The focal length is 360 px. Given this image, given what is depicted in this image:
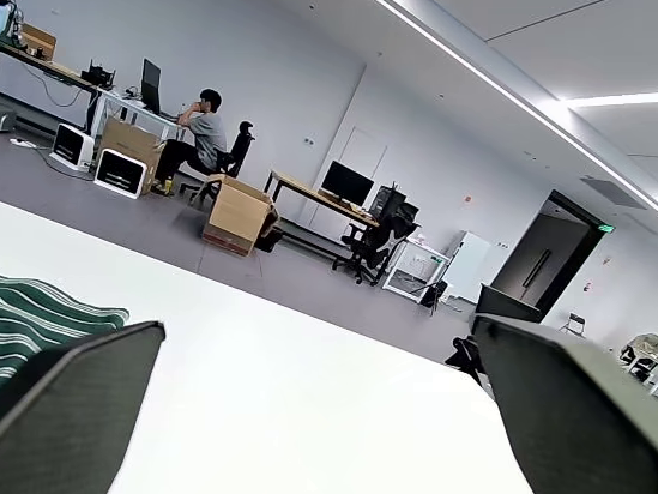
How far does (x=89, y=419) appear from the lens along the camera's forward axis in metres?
0.064

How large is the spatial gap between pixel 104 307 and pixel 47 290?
0.050 metres

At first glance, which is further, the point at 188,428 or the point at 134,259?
the point at 134,259

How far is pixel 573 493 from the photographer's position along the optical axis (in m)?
0.057

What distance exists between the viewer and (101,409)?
6.7 cm

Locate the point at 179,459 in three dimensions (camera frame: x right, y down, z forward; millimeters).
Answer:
(-106, 151, 244)

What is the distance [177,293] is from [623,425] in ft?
1.523

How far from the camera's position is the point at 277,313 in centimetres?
52.1

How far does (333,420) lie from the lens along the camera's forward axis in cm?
36.2

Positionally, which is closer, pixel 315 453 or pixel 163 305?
pixel 315 453

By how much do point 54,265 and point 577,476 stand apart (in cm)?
48.2

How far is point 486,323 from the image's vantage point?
0.306 feet

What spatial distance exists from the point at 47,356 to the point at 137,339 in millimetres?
21

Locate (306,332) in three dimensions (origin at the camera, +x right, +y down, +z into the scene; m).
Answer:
(-0.033, 0.124, 0.513)

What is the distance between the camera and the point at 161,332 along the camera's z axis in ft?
0.305

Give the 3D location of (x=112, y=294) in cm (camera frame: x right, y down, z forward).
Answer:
(-23.6, 5.2, 39.4)

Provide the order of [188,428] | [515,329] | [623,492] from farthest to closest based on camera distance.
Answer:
[188,428] > [515,329] > [623,492]

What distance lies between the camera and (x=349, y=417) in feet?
1.241

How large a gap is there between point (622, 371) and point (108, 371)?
9.6 centimetres

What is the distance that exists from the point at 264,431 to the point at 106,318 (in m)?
0.183

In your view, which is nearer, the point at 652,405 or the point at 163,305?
the point at 652,405

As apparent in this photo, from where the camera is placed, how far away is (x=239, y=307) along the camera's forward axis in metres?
0.489

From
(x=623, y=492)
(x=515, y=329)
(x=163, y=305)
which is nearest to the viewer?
(x=623, y=492)
